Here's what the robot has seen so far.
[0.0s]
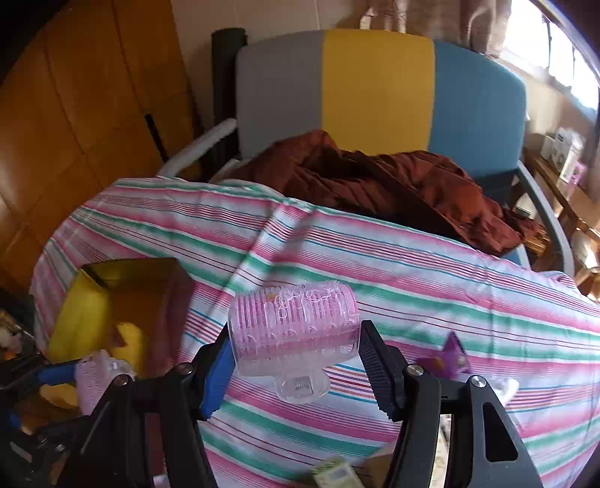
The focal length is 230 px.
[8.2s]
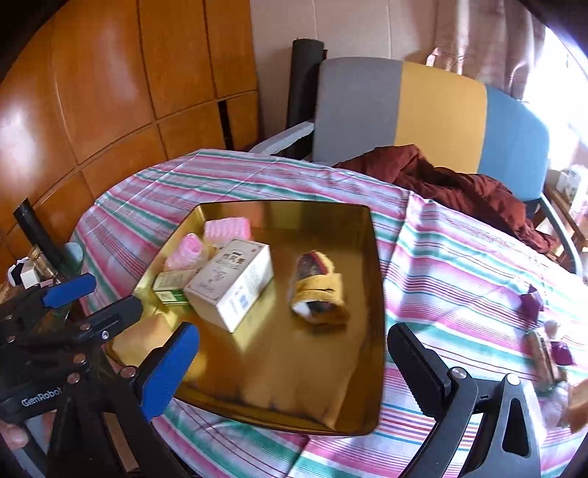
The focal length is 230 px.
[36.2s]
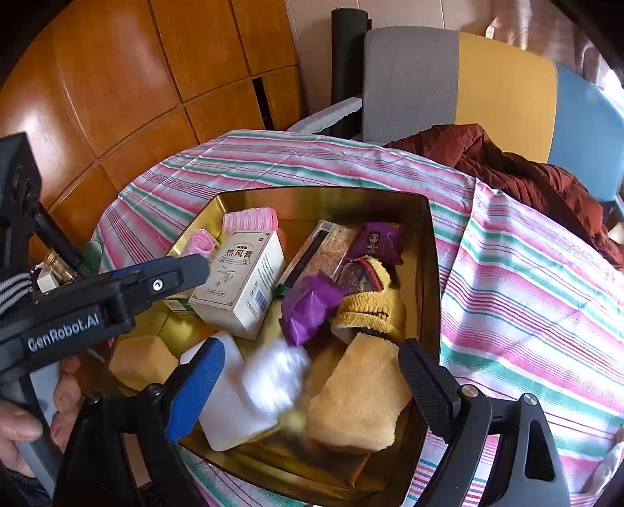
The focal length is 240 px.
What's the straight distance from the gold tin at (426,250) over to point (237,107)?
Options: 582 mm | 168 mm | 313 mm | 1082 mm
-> 1082 mm
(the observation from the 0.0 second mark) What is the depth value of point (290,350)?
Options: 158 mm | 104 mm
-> 104 mm
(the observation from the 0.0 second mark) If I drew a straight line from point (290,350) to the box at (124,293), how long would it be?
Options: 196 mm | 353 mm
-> 353 mm
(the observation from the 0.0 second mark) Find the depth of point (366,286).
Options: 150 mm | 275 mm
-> 275 mm
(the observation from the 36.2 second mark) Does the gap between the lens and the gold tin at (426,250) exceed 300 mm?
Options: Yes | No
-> No
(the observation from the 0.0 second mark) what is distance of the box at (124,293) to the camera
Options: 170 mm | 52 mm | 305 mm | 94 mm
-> 305 mm
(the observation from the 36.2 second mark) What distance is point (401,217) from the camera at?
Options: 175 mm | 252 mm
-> 252 mm
